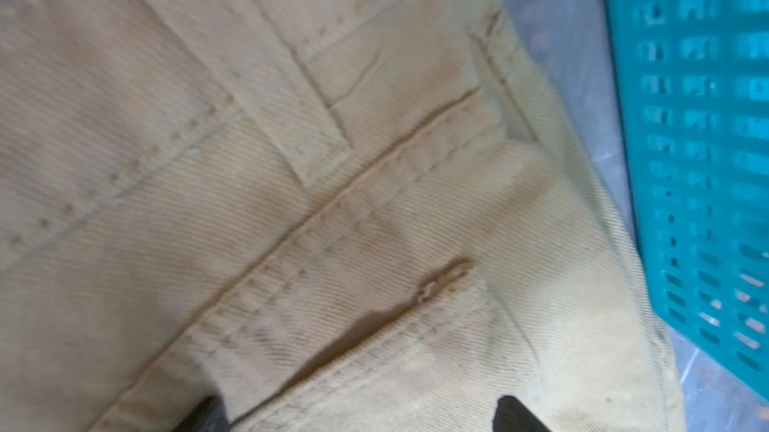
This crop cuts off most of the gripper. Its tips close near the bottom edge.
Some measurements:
Question: Is the cloth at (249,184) sitting left or right of the fingertips?
Answer: left

Question: At what distance from the camera does the cloth appear? Round it.
Answer: 3 in

Question: Vertical misalignment, gripper frame, to the cloth: how much and which way? Round it.
Answer: 2 in up

